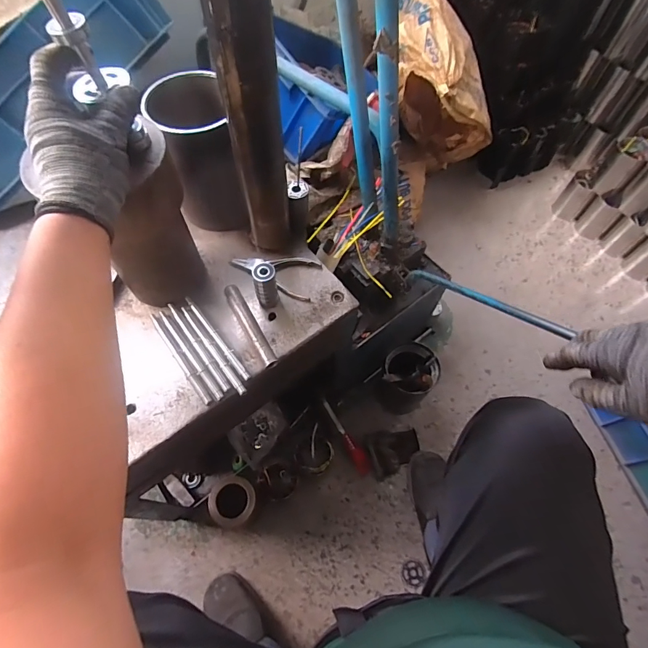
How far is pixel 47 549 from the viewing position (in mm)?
207

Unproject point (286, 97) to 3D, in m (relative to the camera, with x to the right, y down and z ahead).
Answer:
(-0.072, -0.440, 0.755)

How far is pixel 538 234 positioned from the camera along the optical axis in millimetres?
1233

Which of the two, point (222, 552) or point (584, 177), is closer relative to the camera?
point (222, 552)

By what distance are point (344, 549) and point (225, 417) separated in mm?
428

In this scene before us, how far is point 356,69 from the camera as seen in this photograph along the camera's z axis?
50.9 centimetres

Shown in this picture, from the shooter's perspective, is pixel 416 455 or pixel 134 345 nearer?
pixel 134 345

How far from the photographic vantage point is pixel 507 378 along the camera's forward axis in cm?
98.9

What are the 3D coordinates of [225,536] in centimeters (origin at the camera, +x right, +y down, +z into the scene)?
(-20.8, 45.0, 82.0)

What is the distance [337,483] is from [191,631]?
46.7cm

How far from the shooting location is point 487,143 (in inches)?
41.02

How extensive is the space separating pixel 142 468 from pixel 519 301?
1.052 meters

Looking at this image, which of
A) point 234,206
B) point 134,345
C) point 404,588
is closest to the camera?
point 134,345

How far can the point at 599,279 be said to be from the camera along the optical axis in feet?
3.741

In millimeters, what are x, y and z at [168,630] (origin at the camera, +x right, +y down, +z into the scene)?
(-168, 330, 418)

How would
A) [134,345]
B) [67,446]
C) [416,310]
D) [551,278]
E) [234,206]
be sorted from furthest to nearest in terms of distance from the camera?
1. [551,278]
2. [416,310]
3. [234,206]
4. [134,345]
5. [67,446]

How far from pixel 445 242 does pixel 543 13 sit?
686 mm

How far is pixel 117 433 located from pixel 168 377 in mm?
255

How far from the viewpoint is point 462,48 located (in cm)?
89.5

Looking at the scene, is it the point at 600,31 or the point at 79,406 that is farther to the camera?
the point at 600,31

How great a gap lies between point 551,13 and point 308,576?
1.568 meters

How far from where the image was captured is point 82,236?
0.305 metres

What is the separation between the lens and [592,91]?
4.071 ft
